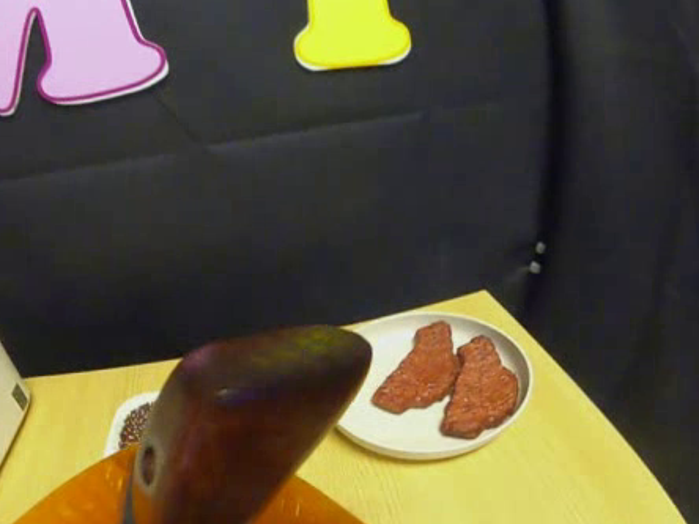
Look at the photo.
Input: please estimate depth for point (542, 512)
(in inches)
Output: Maybe 13.0 in.
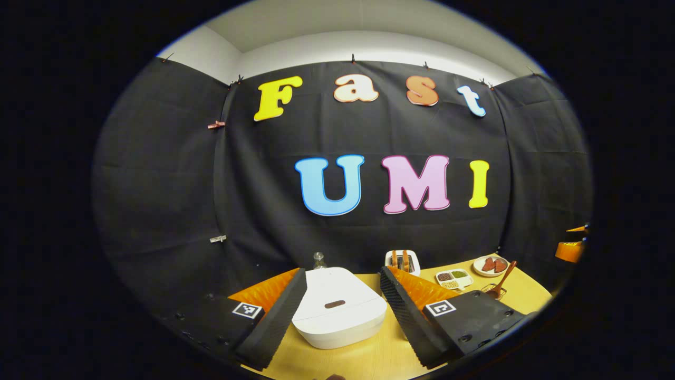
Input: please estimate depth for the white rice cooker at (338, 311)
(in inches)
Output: Maybe 11.7 in.
